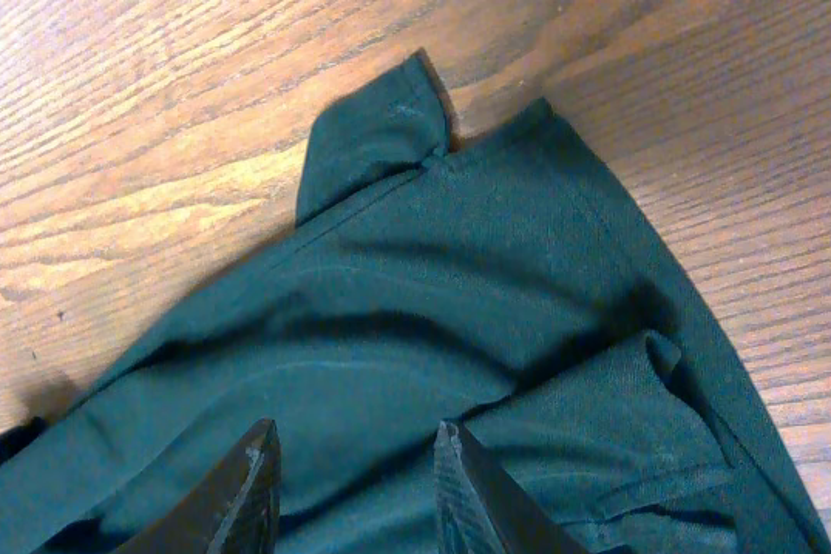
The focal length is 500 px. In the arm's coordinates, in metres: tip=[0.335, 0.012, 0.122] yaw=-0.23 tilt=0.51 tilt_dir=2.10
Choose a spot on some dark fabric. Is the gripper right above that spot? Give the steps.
Dark fabric: pixel (471, 295)
Going straight down, the gripper lands at: (467, 339)
Gap right in the image ≈ 0.002 m
Gap up in the image ≈ 0.019 m
Image right, in the arm's axes = (cos(yaw), sin(yaw)) = (cos(-0.23), sin(-0.23)) = (0.974, -0.228)
Image up, in the arm's axes = (-sin(yaw), cos(yaw)) = (0.228, 0.974)
Move = gap right × image right + gap up × image up = 0.002 × (0.974, -0.228) + 0.019 × (0.228, 0.974) = (0.006, 0.018) m
New position = tip + move = (0.335, 0.012) + (0.006, 0.018) = (0.341, 0.030) m
Length of the move = √(0.006² + 0.018²) = 0.019 m
Lined up (within 0.02 m)? 0.019 < 0.02, so yes
